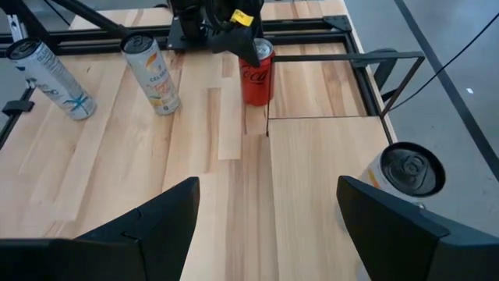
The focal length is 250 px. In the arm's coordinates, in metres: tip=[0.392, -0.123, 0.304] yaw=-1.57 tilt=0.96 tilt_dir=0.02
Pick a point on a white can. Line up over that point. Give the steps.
White can: pixel (405, 168)
Where the gripper would land: (260, 276)
Offset right in the picture ≈ 0.131 m
Offset up in the picture ≈ 0.064 m
Picture right, in the arm's axes = (cos(yaw), sin(yaw)) = (cos(-1.57), sin(-1.57)) = (0.001, -1.000)
Picture up, in the arm's axes = (-sin(yaw), cos(yaw)) = (1.000, 0.001)
Move = offset right * picture right + offset up * picture up = 0.131 * (0.001, -1.000) + 0.064 * (1.000, 0.001) = (0.064, -0.131) m
Goal = tip + move = (0.392, -0.123) + (0.064, -0.131) = (0.456, -0.254) m
Length of the move = sqrt(0.064^2 + (-0.131)^2) = 0.146 m
Already lined up (within 0.02 m)? 0.146 >= 0.02, so no
